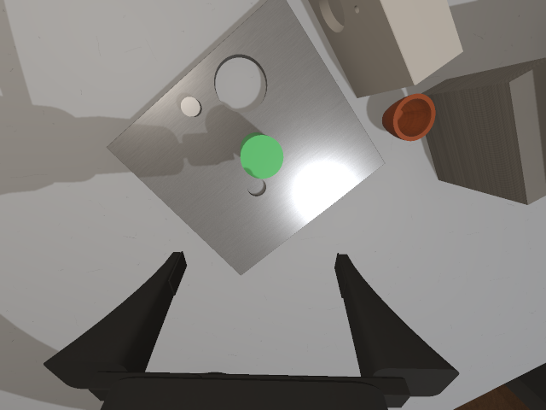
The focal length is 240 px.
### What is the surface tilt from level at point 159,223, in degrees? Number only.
0

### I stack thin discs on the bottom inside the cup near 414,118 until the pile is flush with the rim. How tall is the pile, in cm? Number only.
3.2

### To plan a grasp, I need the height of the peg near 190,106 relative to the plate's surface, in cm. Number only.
1.3

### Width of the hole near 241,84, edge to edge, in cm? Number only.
5.1

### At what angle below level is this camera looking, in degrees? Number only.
70

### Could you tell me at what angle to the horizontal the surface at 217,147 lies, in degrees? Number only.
0

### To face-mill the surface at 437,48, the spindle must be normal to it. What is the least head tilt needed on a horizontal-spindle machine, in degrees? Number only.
90

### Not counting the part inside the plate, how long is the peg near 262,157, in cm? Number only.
7.0

